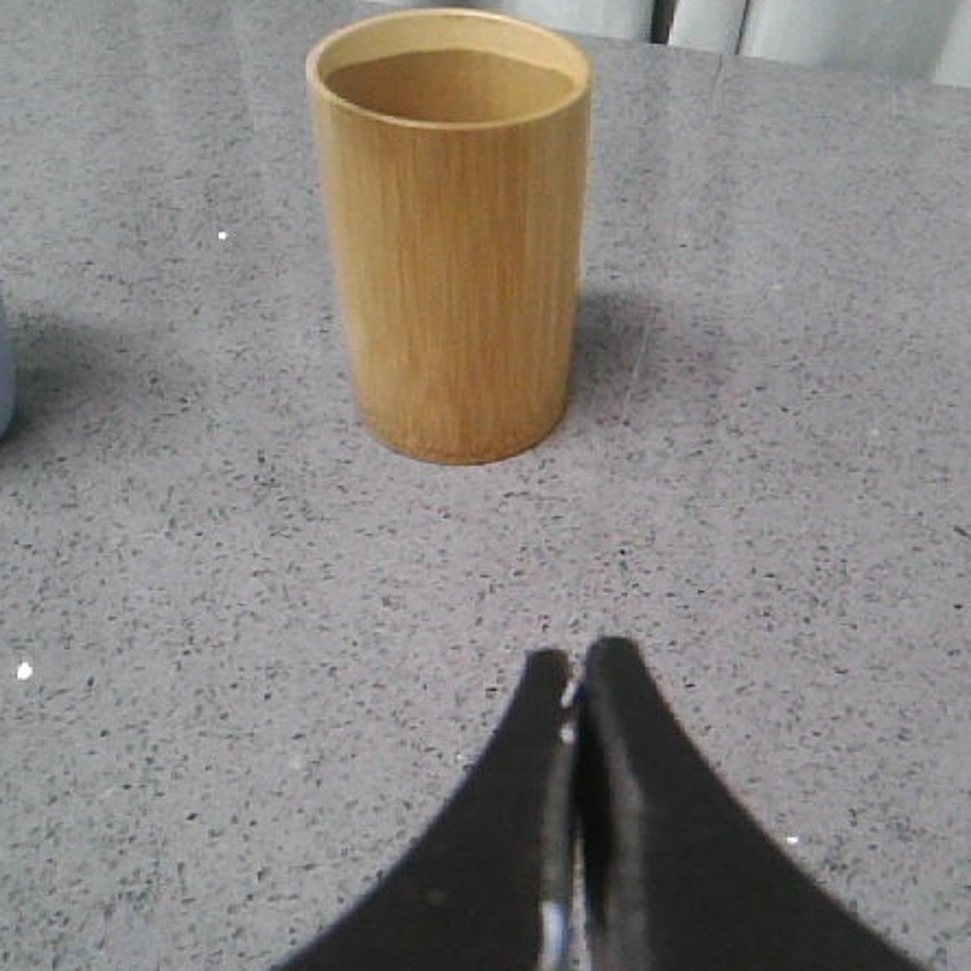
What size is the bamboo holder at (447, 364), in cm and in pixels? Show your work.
Actual size ≈ 14.7 cm
Opposite edges: (448, 9), (448, 462)
Size in the image = 462 - 9 = 453 px
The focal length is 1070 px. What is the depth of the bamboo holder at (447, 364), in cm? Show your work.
Distance = focal length · actual size / size in the image = 1070 · 14.7 / 453 = 34.7 cm
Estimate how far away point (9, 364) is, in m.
0.367
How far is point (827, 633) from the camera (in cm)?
33.3
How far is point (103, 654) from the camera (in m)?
0.311
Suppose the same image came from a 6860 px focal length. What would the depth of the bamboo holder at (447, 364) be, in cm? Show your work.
Distance = focal length · actual size / size in the image = 6860 · 14.7 / 453 = 222.6 cm
